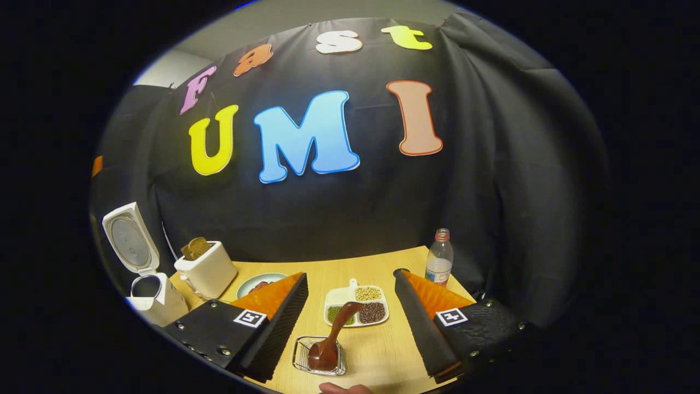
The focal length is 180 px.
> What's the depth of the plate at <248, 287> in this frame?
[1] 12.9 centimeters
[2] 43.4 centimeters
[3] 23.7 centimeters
2
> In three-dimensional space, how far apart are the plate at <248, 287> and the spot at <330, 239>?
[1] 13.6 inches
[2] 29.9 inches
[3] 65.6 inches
1
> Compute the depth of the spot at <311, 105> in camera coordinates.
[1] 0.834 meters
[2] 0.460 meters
2
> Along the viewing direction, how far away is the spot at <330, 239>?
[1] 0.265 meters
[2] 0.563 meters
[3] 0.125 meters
2
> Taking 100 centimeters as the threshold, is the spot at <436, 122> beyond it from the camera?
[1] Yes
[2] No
2
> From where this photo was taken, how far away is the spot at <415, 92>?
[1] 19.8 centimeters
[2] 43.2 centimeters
2
